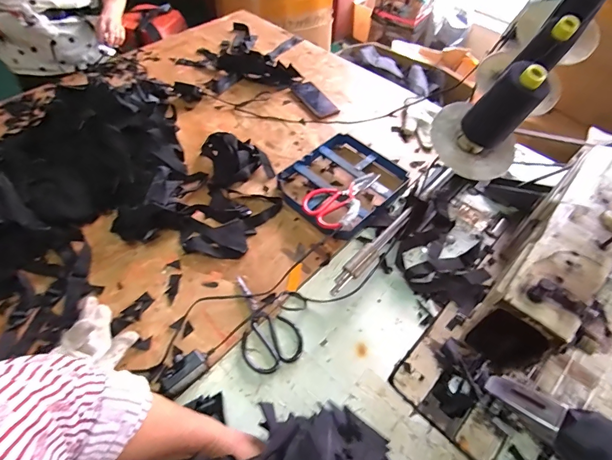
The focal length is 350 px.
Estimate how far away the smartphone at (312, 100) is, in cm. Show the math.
Edge pixels: (296, 82), (330, 116)
Real size across the view ≈ 13.9 cm
Apparent size = √((330 - 296)² + (116 - 82)²) = 48 px
Depth = focal length · real size / apparent size = 350 · 13.9 / 48 = 101.4 cm
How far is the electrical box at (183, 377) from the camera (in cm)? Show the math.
Edge pixels: (160, 392), (205, 354)
Real size across the view ≈ 9.2 cm
Apparent size = √((205 - 160)² + (392 - 354)²) = 59 px
Depth = focal length · real size / apparent size = 350 · 9.2 / 59 = 54.6 cm
